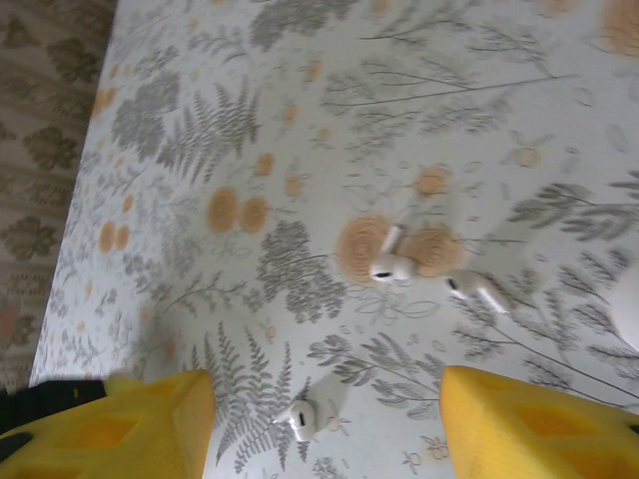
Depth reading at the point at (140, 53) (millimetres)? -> 488
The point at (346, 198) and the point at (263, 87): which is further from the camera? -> point at (263, 87)
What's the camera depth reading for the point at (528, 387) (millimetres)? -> 78
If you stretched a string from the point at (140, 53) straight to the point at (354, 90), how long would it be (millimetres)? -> 367
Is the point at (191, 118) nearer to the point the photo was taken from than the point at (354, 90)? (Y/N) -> N
